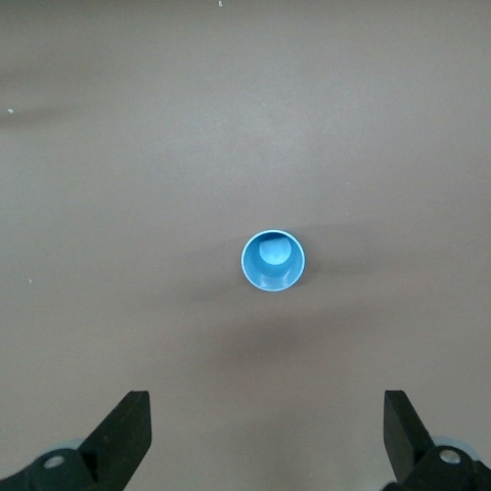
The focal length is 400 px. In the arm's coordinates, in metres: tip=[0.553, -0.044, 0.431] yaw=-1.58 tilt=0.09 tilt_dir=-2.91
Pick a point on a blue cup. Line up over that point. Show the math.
Blue cup: pixel (273, 260)
Spot straight below the gripper: (280, 242)
Error right in the picture ≈ -0.011 m
Error up in the picture ≈ -0.026 m
Picture right, in the arm's axes = (cos(yaw), sin(yaw)) = (cos(-1.58), sin(-1.58)) = (-0.009, -1.000)
Picture up, in the arm's axes = (-sin(yaw), cos(yaw)) = (1.000, -0.009)
Move = error right × picture right + error up × picture up = -0.011 × (-0.009, -1.000) + (-0.026) × (1.000, -0.009) = (-0.026, 0.011) m
Goal = tip + move = (0.553, -0.044) + (-0.026, 0.011) = (0.527, -0.033) m
Distance to move = √((-0.026)² + 0.011²) = 0.028 m
Lined up already (within 0.02 m)? 0.028 ≥ 0.02, so no
